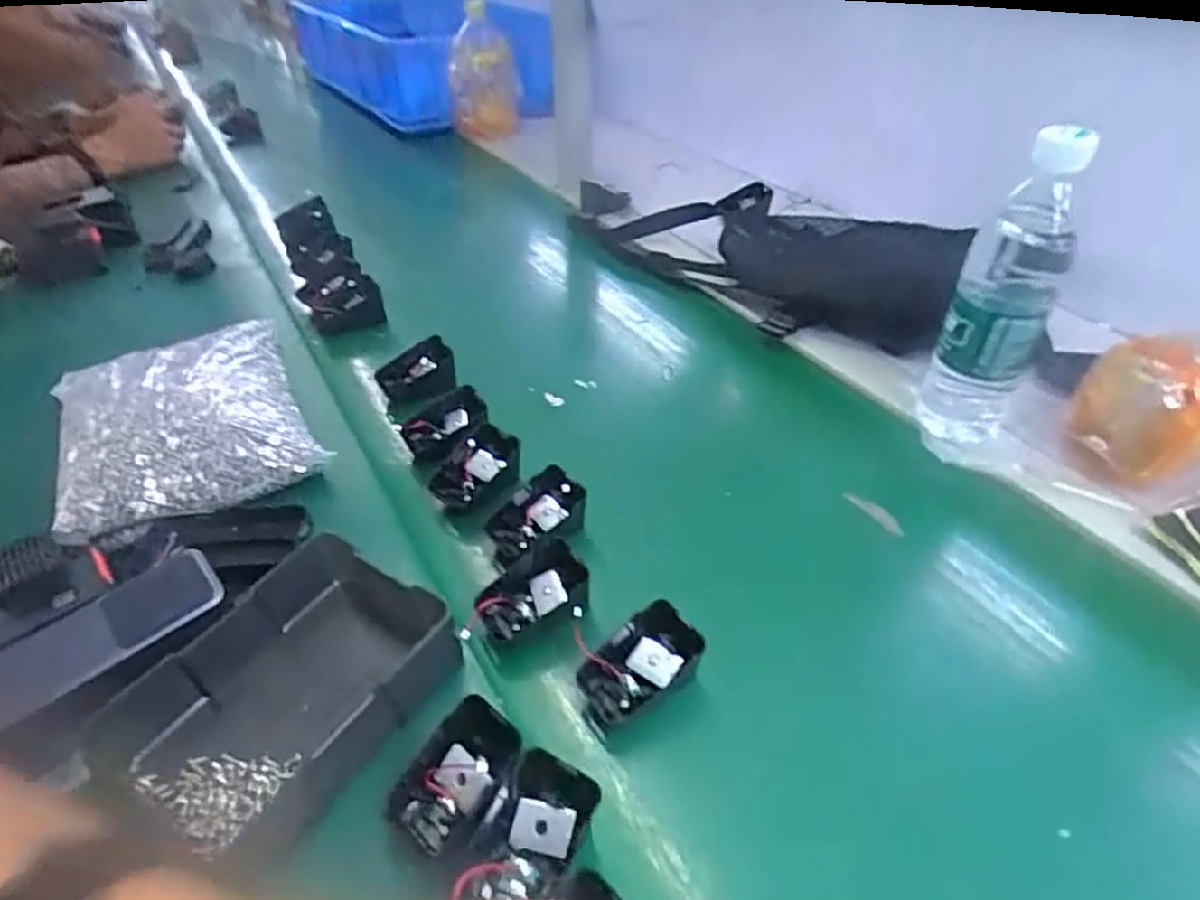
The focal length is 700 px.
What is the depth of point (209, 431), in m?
0.54
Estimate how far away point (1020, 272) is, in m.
0.47
